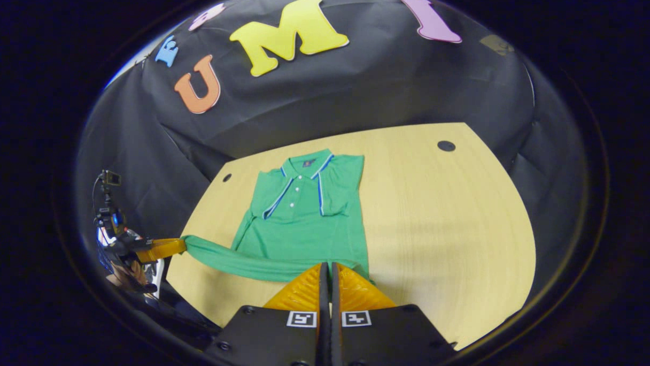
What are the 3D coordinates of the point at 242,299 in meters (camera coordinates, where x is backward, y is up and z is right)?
(-0.262, -0.291, -0.188)

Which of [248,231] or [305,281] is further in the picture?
[248,231]

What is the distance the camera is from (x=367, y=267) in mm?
256

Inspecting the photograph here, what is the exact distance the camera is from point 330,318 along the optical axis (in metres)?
0.062

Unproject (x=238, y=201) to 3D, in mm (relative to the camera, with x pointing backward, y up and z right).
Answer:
(-519, -67, -290)

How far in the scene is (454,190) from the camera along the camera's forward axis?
297 millimetres

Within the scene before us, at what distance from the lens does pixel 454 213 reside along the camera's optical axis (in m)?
0.262

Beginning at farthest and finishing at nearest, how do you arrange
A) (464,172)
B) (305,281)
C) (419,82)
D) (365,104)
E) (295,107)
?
(295,107)
(365,104)
(419,82)
(464,172)
(305,281)

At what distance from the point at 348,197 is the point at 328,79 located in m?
0.405

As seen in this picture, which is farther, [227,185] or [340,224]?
[227,185]

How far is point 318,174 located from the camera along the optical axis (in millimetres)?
482

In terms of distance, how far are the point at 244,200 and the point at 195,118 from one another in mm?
561

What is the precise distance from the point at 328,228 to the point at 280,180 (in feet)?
0.833

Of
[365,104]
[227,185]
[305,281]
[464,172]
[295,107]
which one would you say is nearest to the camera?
[305,281]

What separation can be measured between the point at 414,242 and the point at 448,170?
0.226 m

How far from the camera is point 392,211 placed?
324 mm

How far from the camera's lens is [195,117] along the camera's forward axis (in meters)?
0.585

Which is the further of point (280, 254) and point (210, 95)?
point (210, 95)

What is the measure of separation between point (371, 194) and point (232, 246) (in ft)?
1.262

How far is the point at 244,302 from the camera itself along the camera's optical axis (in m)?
0.255

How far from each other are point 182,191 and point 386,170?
110.7cm

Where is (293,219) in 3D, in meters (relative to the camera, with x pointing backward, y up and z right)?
(-0.389, -0.097, -0.074)

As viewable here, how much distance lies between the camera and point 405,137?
0.486 m
